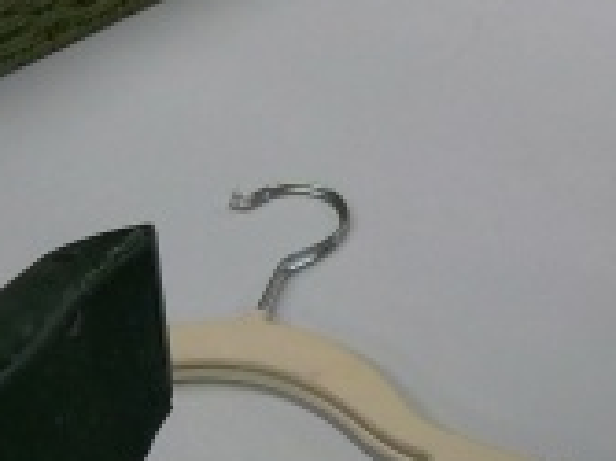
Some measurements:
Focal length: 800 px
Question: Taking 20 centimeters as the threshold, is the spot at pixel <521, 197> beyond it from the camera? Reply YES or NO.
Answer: YES

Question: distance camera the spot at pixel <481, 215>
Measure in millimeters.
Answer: Looks like 319 millimeters.

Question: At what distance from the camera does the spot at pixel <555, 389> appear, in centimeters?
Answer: Its depth is about 25.3 centimeters.

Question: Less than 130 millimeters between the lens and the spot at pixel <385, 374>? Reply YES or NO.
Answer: NO

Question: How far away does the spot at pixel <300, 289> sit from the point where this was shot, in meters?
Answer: It's about 0.307 meters away.

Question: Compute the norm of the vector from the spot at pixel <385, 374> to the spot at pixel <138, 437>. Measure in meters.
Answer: 0.189 meters

